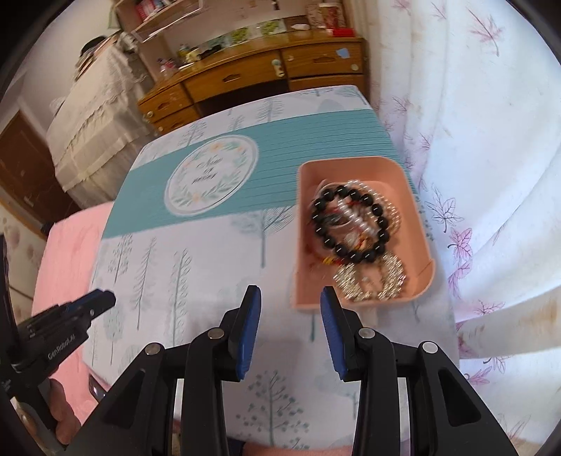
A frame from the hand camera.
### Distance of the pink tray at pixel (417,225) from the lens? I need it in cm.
19.2 cm, roughly.

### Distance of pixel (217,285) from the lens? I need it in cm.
25.8 cm, roughly.

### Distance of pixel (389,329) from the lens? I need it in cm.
18.9 cm, roughly.

